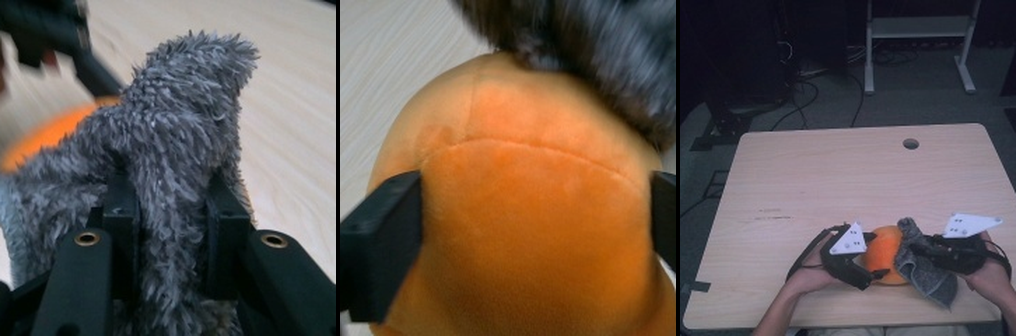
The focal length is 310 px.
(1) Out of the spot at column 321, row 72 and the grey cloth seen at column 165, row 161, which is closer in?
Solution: the grey cloth seen at column 165, row 161
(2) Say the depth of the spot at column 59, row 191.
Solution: 91 mm
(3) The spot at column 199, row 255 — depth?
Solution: 80 mm
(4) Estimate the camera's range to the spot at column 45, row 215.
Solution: 88 mm
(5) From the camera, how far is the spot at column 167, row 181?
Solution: 80 mm
